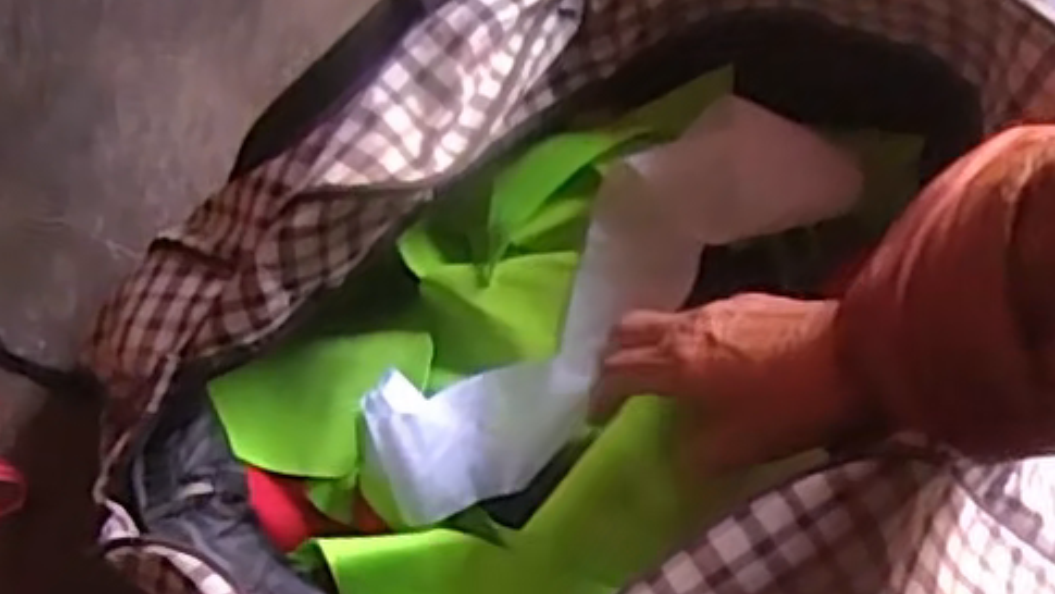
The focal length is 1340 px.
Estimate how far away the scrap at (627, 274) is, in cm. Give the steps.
Opposite edges: (367, 503), (805, 127)
True size ≈ 27.5 cm
Apparent size = sqrt((805 - 367)^2 + (503 - 127)^2) = 577 px
Depth = focal length * true size / apparent size = 1340 * 27.5 / 577 = 63.9 cm
